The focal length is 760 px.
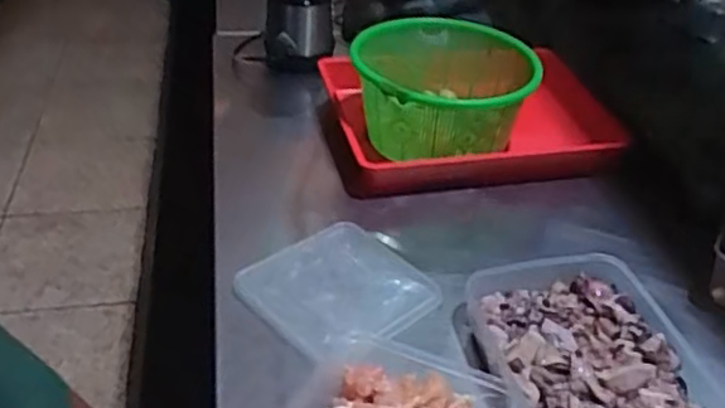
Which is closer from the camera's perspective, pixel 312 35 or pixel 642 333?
pixel 642 333

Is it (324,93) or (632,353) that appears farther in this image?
(324,93)

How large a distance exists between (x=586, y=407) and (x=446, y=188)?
39.7cm

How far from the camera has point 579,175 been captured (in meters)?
1.013

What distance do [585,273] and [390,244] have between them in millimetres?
231

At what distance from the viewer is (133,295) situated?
2.092 m

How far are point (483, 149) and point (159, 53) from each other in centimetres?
204.5

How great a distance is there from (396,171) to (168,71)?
6.205ft

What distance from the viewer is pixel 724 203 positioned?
896 mm

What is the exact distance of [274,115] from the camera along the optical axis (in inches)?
46.06

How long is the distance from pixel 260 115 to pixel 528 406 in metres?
0.649

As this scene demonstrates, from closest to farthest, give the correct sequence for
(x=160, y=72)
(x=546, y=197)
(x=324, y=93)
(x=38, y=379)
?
(x=38, y=379), (x=546, y=197), (x=324, y=93), (x=160, y=72)

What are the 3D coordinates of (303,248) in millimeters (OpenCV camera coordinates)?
(-67, 51, 882)

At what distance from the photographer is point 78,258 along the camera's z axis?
6.855 ft

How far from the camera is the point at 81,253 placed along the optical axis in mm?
2098

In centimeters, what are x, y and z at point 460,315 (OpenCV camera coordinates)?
(10.7, 12.1, 82.0)

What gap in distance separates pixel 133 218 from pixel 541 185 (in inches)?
60.17

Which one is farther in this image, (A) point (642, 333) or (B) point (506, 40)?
(B) point (506, 40)

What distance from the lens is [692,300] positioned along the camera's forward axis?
86.5cm

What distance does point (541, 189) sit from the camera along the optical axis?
1.016m

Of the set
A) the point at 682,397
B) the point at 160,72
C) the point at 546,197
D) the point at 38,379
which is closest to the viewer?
the point at 38,379

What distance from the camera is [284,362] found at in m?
0.770

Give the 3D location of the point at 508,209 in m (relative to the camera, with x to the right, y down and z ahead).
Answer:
(0.195, 0.008, 1.005)
